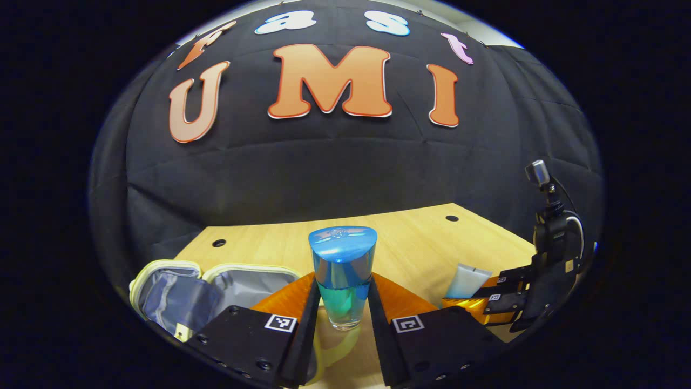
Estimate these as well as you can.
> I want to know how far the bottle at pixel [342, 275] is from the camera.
approximately 0.090 m
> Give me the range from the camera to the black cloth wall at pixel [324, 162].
approximately 0.554 m
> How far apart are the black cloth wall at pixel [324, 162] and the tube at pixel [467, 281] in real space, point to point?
approximately 0.526 m
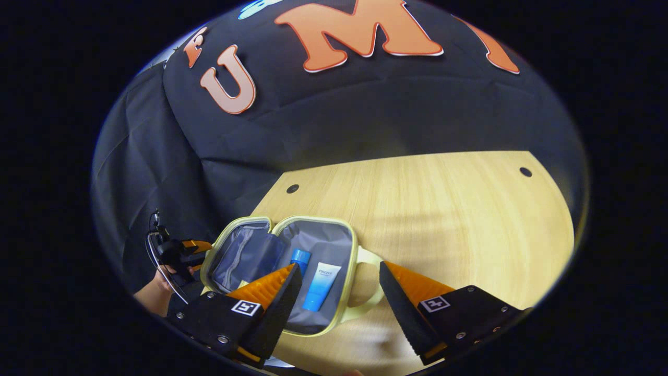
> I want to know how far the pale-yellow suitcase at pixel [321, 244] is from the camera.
approximately 0.366 m
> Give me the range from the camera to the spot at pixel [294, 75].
approximately 0.332 m
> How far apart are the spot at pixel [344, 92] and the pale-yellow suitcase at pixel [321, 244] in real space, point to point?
approximately 0.428 m
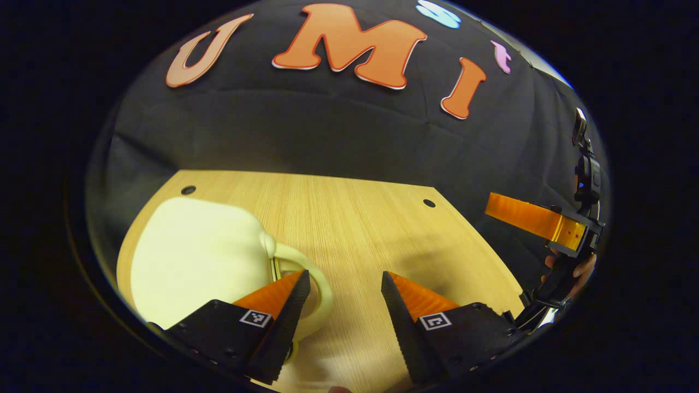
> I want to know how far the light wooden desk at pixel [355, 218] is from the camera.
approximately 0.532 m
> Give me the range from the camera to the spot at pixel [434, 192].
approximately 0.771 m
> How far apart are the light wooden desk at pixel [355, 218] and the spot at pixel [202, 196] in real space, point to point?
approximately 0.532 m
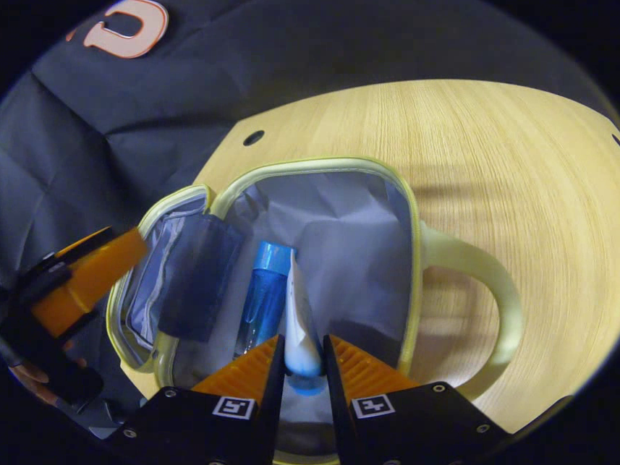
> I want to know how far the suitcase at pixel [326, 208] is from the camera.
approximately 0.233 m
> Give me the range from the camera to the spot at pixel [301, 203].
approximately 0.244 m
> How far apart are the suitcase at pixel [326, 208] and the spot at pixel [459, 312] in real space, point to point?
approximately 0.167 m
